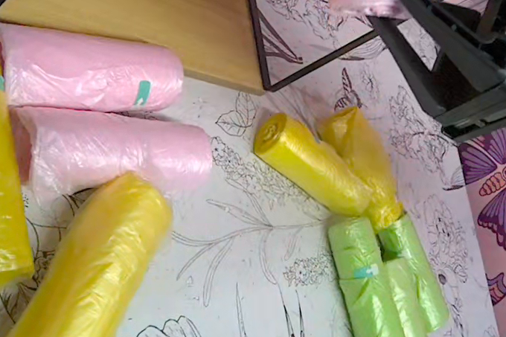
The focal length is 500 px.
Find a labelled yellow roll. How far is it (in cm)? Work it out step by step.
Location: (306, 161)
Opposite edges: (262, 126), (367, 205)
Apparent size = sqrt((367 - 262)**2 + (205 - 126)**2) = 131 px
Real size ~ 14.6 cm
Distance from the camera = focal length * real size / apparent size = 500 * 14.6 / 131 = 55.7 cm
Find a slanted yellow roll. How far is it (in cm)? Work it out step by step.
Location: (347, 129)
Opposite edges: (336, 114), (398, 219)
Apparent size = sqrt((398 - 336)**2 + (219 - 114)**2) = 122 px
Real size ~ 14.0 cm
Distance from the camera = focal length * real size / apparent size = 500 * 14.0 / 122 = 57.4 cm
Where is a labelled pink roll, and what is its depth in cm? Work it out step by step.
Location: (68, 71)
Opposite edges: (2, 64), (183, 74)
Apparent size = sqrt((183 - 2)**2 + (74 - 64)**2) = 181 px
Real size ~ 13.2 cm
Distance from the camera = focal length * real size / apparent size = 500 * 13.2 / 181 = 36.5 cm
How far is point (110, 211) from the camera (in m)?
0.32
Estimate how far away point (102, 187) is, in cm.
33.6
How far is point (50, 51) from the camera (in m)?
0.33
